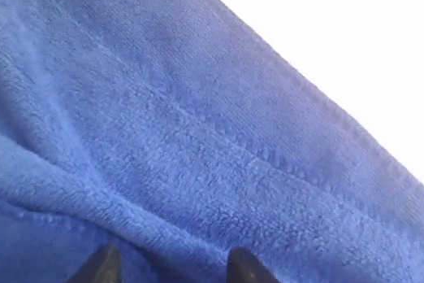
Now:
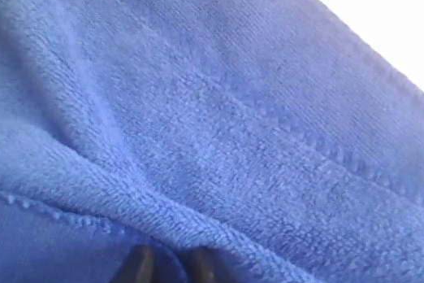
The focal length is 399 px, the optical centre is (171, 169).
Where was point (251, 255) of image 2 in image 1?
[187, 249]
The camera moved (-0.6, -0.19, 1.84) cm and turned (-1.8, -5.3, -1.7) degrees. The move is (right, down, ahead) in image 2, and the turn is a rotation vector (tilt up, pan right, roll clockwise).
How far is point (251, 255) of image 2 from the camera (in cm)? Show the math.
Match in image 1: (187, 249)
Lens distortion: small
Corrected for the turn = (187, 249) rotated by (1.8, 5.3, 1.7) degrees = (222, 238)
Shift in x = 222 - 251 = -29 px
Pixels from centre = 222 - 171 = 51 px
Depth = (focal length × move right - pixels from centre × move ahead) / shift = (399 × (-0.6) - 51 × 1.84) / (-29) = (-239.4 - 93.84) / (-29) = -333.24 / (-29) = 11.5 cm
